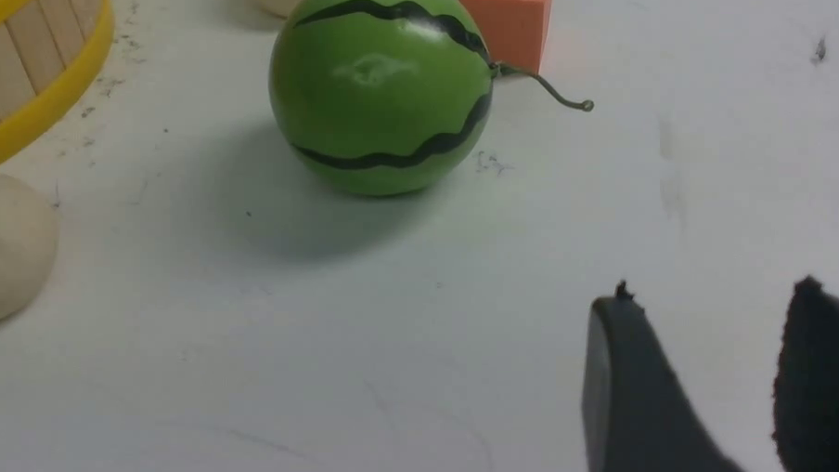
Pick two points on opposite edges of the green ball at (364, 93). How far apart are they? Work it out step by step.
Real size ≈ 6.9 cm
Opposite edges: (292, 145), (470, 18)
Apparent size = √((470 − 292)² + (145 − 18)²) = 219 px
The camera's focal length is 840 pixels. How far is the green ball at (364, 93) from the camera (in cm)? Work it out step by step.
Distance from the camera = focal length × real size / apparent size = 840 × 6.9 / 219 = 26.5 cm
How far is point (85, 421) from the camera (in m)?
0.243
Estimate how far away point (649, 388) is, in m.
0.090
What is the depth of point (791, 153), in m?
0.297
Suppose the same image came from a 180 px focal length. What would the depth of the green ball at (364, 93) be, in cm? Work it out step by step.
Distance from the camera = focal length × real size / apparent size = 180 × 6.9 / 219 = 5.7 cm
